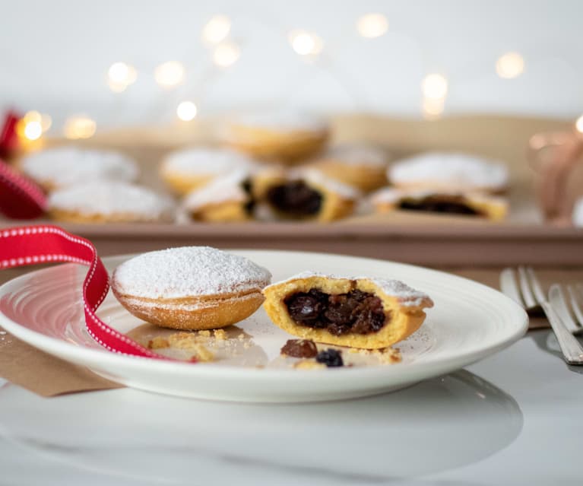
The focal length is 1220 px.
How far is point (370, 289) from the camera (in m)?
0.499
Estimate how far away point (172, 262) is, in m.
0.521
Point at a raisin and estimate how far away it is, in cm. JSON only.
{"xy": [299, 348], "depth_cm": 48.0}
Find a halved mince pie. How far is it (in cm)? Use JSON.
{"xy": [346, 309], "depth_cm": 49.9}
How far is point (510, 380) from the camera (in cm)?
49.2
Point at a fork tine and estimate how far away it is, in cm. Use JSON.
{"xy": [526, 288], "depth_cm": 60.5}
